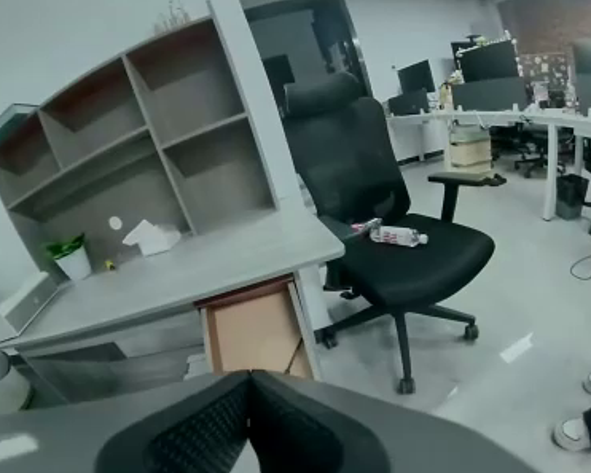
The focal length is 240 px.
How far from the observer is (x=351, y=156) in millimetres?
1044

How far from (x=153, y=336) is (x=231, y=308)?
653 mm

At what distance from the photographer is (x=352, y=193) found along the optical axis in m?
1.063

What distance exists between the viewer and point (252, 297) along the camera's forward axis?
1.642 feet

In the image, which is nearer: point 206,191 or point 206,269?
point 206,269

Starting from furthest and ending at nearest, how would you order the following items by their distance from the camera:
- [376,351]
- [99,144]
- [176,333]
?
[376,351]
[176,333]
[99,144]

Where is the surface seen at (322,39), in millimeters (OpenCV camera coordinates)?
(490, -2877, 3069)

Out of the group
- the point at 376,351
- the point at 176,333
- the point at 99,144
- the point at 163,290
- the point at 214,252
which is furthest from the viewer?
the point at 376,351

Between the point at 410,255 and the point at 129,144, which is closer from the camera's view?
the point at 129,144

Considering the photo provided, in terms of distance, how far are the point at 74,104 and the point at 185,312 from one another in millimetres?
757

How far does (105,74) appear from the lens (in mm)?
488

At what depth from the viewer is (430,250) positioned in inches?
31.56

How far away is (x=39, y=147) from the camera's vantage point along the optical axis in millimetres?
540

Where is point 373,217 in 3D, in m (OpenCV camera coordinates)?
(0.365, -0.091, 1.131)

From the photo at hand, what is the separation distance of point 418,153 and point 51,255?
402.3 centimetres

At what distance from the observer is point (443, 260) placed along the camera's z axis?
2.410 ft

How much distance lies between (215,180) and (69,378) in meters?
0.872

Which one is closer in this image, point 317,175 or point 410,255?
point 410,255

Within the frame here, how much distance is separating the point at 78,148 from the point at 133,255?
1.364 feet

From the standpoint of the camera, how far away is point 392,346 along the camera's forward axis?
981mm

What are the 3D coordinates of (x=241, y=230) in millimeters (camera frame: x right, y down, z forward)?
(-141, -18, 620)

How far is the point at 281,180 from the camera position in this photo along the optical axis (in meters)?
0.778

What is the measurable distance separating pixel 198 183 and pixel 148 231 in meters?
0.226
